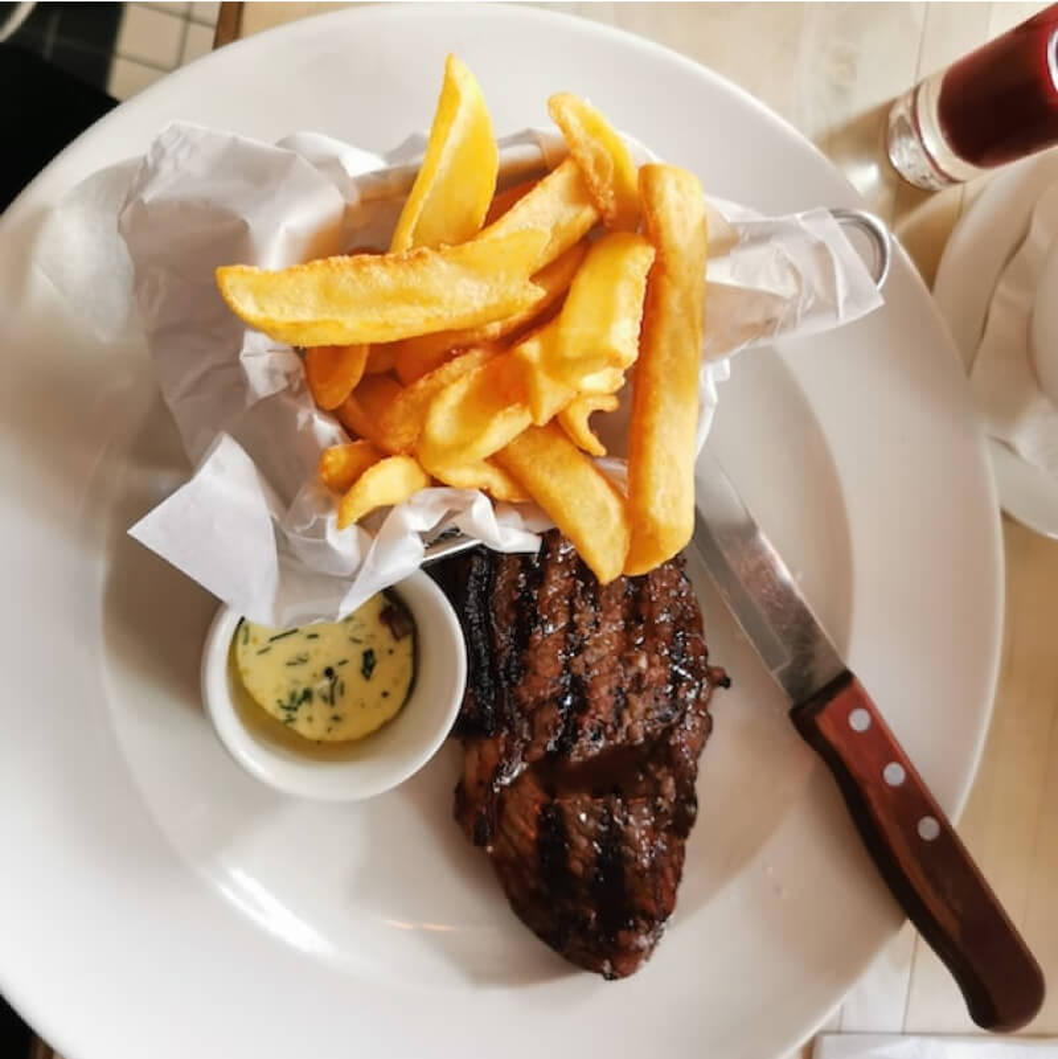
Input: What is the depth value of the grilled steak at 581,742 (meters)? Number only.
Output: 0.49
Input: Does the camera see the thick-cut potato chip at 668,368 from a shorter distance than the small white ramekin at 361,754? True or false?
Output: True
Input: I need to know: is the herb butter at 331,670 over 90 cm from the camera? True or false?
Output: False
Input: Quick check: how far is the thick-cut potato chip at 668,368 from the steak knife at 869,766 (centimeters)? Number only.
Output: 16
